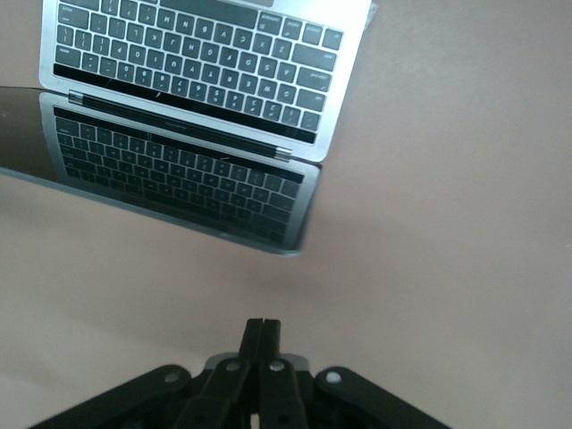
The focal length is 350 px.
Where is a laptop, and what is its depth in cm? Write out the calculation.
Position in the image: (253, 71)
Edge pixels: (40, 80), (348, 80)
Apparent span = 348 - 40 = 308 px
Physical span ≈ 31.3 cm
Depth = focal length * physical span / apparent span = 350 * 31.3 / 308 = 35.6 cm
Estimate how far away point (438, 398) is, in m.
0.393
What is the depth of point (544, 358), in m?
0.368
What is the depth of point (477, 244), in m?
0.347
